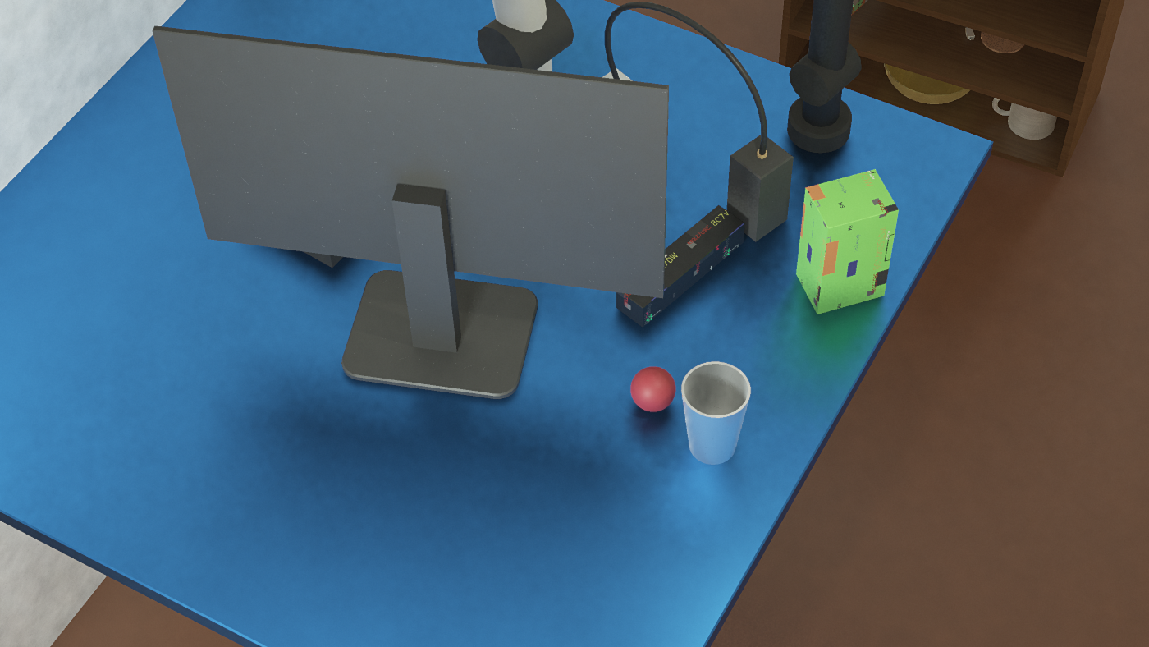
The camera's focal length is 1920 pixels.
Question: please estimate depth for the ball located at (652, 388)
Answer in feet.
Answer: ~7.4 ft

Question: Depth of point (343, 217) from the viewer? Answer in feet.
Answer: ~7.3 ft

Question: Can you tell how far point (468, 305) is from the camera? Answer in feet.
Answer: ~7.8 ft

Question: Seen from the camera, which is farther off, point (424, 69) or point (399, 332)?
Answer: point (399, 332)

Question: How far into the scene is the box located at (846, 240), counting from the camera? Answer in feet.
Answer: ~7.5 ft

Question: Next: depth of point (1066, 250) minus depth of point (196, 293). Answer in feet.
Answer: ~3.8 ft

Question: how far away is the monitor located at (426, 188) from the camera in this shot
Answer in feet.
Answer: ~7.1 ft

